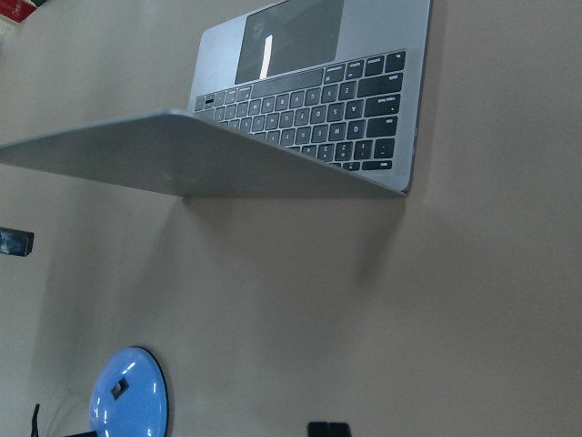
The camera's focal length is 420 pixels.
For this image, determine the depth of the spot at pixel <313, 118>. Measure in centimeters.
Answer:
38.6 cm.
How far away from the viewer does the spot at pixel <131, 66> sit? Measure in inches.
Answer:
26.0 in.
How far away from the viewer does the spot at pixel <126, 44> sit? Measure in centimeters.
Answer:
68.7 cm.
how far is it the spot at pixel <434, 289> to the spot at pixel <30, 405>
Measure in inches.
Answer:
26.4 in.
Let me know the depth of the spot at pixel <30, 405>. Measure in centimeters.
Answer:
65.6 cm.
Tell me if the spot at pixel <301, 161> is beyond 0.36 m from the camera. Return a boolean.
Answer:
False
